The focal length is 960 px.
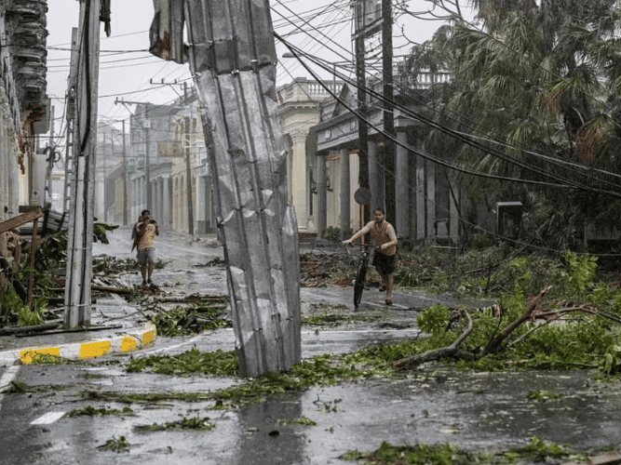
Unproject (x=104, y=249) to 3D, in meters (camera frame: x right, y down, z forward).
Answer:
(-10.51, 0.88, 49.12)

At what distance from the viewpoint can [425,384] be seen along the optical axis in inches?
315

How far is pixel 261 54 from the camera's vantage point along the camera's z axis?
28.5ft

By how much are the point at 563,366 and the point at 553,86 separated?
566 inches

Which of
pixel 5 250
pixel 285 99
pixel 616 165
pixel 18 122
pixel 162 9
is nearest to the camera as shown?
pixel 162 9

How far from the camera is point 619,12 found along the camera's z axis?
21.5m

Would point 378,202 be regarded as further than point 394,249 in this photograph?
Yes

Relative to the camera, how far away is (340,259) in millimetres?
29645

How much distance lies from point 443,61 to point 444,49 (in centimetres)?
350

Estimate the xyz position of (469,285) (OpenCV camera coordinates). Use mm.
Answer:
(3341, 1104, 20040)

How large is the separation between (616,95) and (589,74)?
2040 millimetres

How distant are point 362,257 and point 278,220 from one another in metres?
8.62

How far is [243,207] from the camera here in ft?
28.2

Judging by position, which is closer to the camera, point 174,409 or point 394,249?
point 174,409

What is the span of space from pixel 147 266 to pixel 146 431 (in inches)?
638

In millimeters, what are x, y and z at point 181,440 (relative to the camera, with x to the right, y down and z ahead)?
(-791, 1272, 5870)

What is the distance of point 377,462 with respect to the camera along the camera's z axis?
5.19m

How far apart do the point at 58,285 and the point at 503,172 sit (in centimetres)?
1352

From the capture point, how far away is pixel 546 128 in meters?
24.4

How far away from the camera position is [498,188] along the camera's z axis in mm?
28907

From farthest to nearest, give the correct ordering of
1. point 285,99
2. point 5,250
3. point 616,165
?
point 285,99 → point 616,165 → point 5,250

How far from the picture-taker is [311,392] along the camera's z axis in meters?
7.69

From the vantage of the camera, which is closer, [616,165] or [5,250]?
[5,250]
